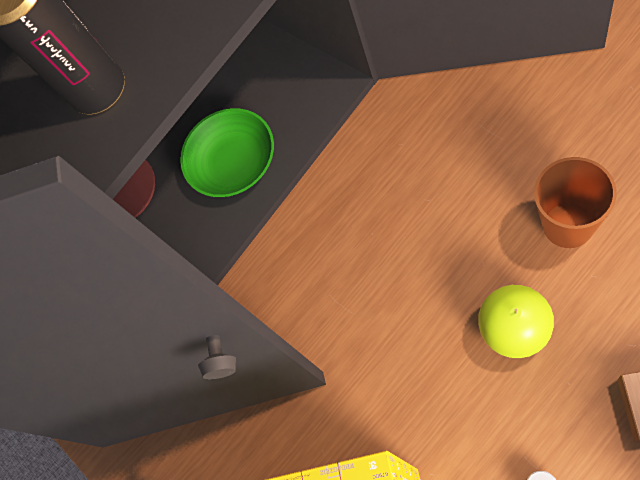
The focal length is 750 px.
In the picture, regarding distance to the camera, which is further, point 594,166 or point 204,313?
point 594,166

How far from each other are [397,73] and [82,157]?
40.4 centimetres

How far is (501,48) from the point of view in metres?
0.836

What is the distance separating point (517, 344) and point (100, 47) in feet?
1.475

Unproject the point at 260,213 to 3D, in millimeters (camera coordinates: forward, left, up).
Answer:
(853, 68, 30)

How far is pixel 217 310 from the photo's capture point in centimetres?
50.4

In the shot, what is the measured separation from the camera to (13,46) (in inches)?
21.67

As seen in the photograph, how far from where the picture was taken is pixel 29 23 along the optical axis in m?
0.530

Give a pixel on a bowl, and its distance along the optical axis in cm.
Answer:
(227,152), 88.7 cm

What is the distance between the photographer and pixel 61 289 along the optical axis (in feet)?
1.368

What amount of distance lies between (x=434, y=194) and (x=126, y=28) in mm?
365

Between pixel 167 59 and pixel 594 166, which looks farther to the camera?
pixel 594 166

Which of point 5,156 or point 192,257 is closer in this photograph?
point 5,156

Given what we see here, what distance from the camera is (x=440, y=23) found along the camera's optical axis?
2.604 feet

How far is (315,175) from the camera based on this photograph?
870mm

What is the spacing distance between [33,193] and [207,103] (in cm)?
62.0

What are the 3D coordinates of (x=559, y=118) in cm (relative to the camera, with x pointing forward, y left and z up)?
(82.4, -26.3, 13.3)

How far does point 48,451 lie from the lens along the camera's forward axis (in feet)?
5.675
